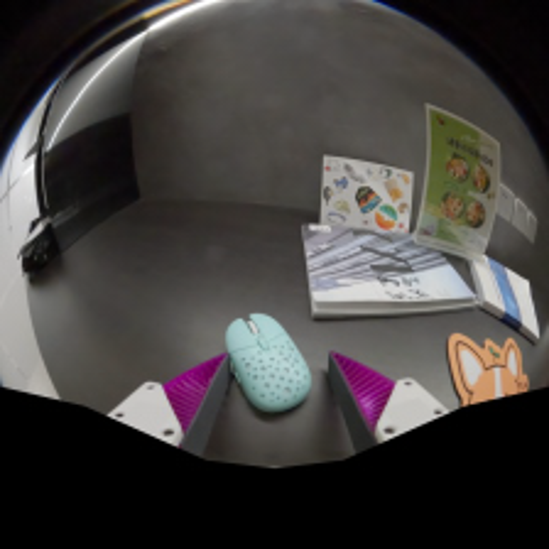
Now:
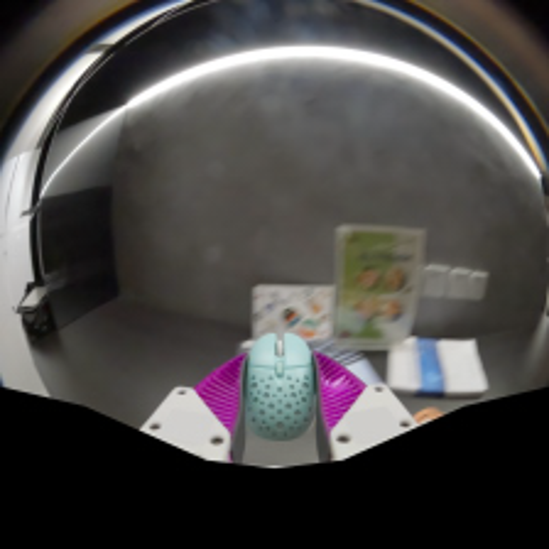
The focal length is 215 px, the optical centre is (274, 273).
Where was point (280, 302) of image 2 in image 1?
[354, 179]
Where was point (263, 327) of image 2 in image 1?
[333, 207]
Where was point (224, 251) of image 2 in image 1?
[279, 120]
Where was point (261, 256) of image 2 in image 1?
[328, 125]
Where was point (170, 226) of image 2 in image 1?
[206, 103]
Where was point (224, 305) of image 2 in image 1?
[275, 186]
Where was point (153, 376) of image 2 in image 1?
[178, 274]
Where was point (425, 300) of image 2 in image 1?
[498, 218]
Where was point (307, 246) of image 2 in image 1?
[385, 121]
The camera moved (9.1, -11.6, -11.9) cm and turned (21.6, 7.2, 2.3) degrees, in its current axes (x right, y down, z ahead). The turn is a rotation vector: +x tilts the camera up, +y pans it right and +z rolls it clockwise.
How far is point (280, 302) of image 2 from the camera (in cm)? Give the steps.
Match in image 1: (354, 179)
Lens distortion: too large to triangulate
Depth by eye ~ 57.4 cm
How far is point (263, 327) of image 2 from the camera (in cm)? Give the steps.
Match in image 1: (333, 207)
Lens distortion: small
With the camera's turn undone = (333, 207) rotated by (-21.6, -7.2, -2.3) degrees = (302, 289)
Parallax in x = 302 - 263 = 39 px
Pixels from centre = 302 - 274 = 28 px
Depth = (focal length * move right - pixels from centre * move ahead) / parallax = (215 * 9.1 - 28 * (-11.9)) / 39 = (1956.5 - (-333.2)) / 39 = 2289.7 / 39 = 58.7 cm
